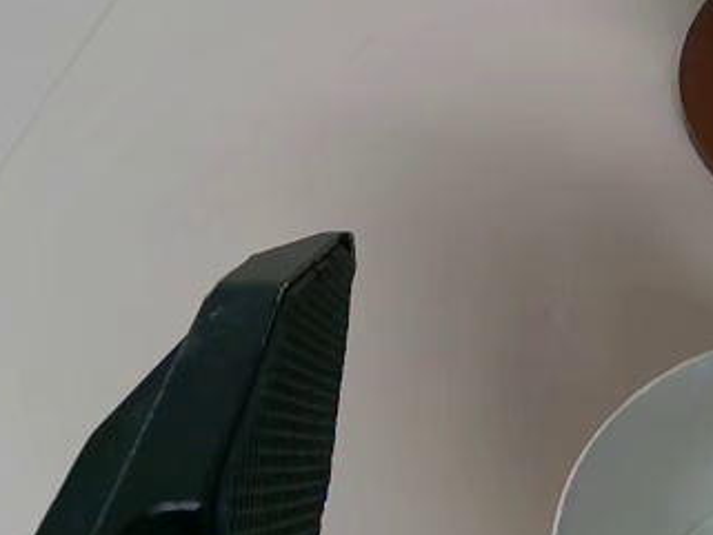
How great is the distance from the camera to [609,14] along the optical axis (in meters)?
0.277

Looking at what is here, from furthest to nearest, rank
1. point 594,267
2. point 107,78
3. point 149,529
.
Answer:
point 107,78, point 594,267, point 149,529

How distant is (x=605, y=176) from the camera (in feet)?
0.831

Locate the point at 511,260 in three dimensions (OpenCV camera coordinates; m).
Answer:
(0.045, -0.002, 0.252)

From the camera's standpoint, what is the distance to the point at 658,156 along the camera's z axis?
0.250m

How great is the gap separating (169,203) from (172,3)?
92 millimetres

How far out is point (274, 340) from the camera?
2.97 inches

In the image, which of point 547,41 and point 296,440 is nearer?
point 296,440

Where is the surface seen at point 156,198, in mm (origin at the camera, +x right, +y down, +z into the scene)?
(-67, -24, 308)

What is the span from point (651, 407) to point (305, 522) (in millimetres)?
85

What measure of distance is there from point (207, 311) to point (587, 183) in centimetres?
19.5

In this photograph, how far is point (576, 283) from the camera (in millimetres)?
242

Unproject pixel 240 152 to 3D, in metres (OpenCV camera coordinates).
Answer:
(-0.039, -0.040, 0.304)

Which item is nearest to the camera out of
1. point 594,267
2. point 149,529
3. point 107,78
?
point 149,529

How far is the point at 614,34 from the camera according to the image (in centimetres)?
27.3

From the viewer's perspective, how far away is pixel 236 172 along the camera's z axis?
0.301m

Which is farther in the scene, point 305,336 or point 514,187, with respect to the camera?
point 514,187

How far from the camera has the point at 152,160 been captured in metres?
0.316

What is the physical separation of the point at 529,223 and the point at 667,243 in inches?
1.59

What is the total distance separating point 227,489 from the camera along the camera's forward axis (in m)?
0.065

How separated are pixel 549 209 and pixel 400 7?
10.1 centimetres

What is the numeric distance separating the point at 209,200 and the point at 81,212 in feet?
0.161

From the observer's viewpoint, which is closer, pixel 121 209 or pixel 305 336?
pixel 305 336
